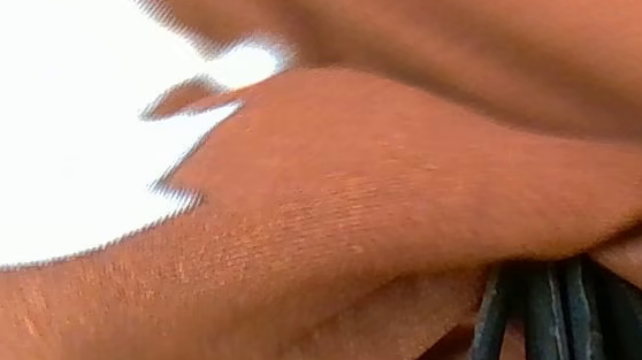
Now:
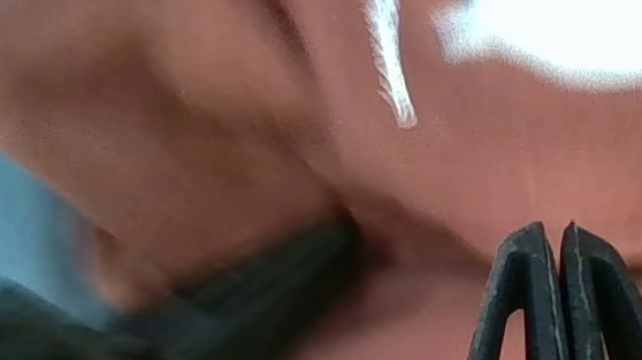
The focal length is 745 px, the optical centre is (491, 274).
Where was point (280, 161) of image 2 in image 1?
out of view
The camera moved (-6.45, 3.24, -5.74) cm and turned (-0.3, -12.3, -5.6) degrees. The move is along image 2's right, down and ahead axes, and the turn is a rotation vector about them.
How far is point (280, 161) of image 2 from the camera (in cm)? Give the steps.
Match in image 1: out of view, so can't triangulate
Depth: about 21.0 cm
